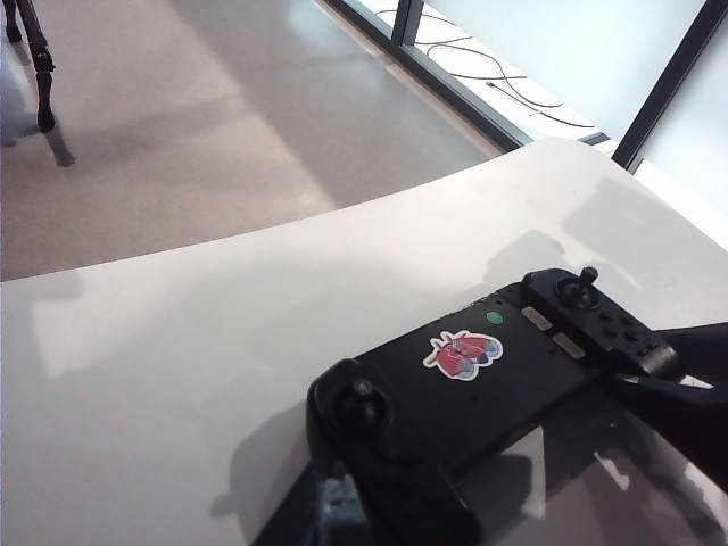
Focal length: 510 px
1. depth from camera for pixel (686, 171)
~1.34 metres
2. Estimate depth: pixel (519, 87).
~2.07 metres
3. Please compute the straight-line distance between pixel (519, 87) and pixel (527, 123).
~0.25 metres
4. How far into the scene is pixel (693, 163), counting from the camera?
~1.32 metres
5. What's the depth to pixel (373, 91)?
~1.97 metres
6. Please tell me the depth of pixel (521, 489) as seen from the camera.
~0.28 metres
